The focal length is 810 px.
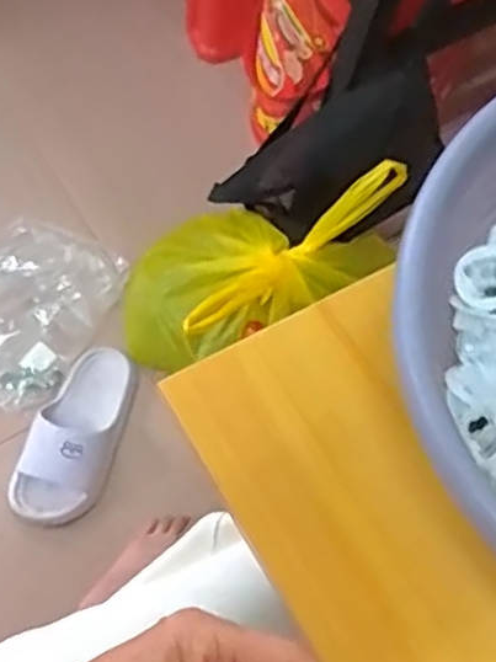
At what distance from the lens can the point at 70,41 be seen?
1.392 metres

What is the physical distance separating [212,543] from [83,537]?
1.471ft

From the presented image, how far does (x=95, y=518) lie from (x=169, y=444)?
12.4cm

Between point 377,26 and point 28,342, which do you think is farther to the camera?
point 28,342

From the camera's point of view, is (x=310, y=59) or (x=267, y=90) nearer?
(x=310, y=59)

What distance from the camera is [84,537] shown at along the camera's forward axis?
0.931 meters

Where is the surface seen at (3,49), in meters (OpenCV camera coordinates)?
(-0.423, -0.484, 1.381)

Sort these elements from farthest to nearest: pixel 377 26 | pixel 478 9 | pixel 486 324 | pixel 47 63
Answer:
pixel 47 63 > pixel 478 9 > pixel 377 26 > pixel 486 324

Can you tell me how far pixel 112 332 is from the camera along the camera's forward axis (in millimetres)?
949

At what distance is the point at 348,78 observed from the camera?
80.8 centimetres

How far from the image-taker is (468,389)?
415 millimetres

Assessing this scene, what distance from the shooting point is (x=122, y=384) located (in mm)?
930

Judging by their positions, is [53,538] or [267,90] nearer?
[53,538]

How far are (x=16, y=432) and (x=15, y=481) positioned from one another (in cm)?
7.4

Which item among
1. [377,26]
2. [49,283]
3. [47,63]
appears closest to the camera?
[377,26]

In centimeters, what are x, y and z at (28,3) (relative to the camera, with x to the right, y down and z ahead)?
(-38.1, -56.7, 139.7)

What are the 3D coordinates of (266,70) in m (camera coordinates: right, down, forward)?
(0.021, -0.322, 1.022)

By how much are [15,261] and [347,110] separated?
43.7 cm

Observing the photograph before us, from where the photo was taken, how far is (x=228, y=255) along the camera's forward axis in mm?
887

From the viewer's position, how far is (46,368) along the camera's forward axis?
947mm

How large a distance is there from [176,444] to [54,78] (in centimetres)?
78.8

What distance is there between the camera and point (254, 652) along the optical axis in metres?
0.297

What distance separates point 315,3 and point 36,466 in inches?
22.81
